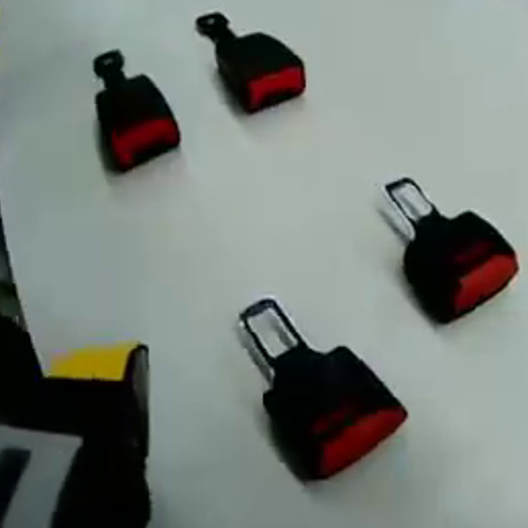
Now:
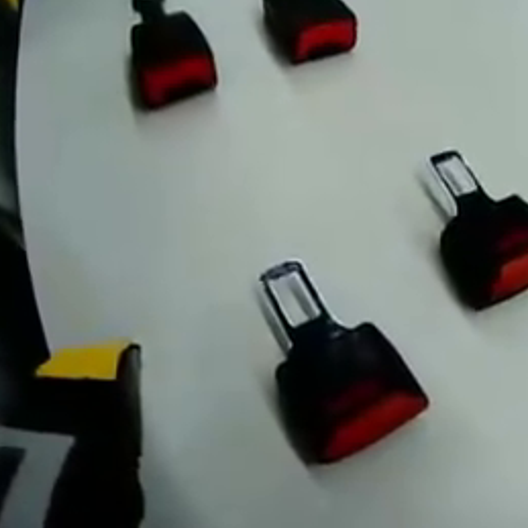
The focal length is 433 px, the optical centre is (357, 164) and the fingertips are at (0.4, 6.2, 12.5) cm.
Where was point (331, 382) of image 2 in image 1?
[314, 404]
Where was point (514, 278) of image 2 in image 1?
[476, 290]
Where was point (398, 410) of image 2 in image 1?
[380, 425]
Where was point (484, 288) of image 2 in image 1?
[447, 302]
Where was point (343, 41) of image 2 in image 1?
[293, 87]
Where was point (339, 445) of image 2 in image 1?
[329, 462]
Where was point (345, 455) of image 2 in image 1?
[336, 471]
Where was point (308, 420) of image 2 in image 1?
[298, 441]
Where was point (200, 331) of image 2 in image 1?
[187, 369]
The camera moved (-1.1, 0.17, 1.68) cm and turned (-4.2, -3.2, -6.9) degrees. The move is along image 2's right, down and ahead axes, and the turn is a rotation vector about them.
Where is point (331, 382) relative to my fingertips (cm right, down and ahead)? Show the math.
In image 1: (314, 404)
Lens distortion: too large to triangulate
Depth by eye ≈ 15.1 cm
Right of the camera ≈ -1.0 cm
Down from the camera ≈ 8.4 cm
From the fingertips = (right, down, depth) − fingertips = (-1.0, 8.4, 15.1) − (0.4, 6.2, 12.5) = (-1.4, 2.2, 2.6) cm
Between the fingers? no
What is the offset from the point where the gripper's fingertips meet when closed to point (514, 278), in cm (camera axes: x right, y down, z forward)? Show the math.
In image 1: (476, 290)
Lens distortion: too large to triangulate
Depth by eye ≈ 19.3 cm
Right of the camera ≈ 7.5 cm
Down from the camera ≈ 5.5 cm
From the fingertips = (right, down, depth) − fingertips = (7.5, 5.5, 19.3) − (0.4, 6.2, 12.5) = (7.1, -0.7, 6.8) cm
Between the fingers? no
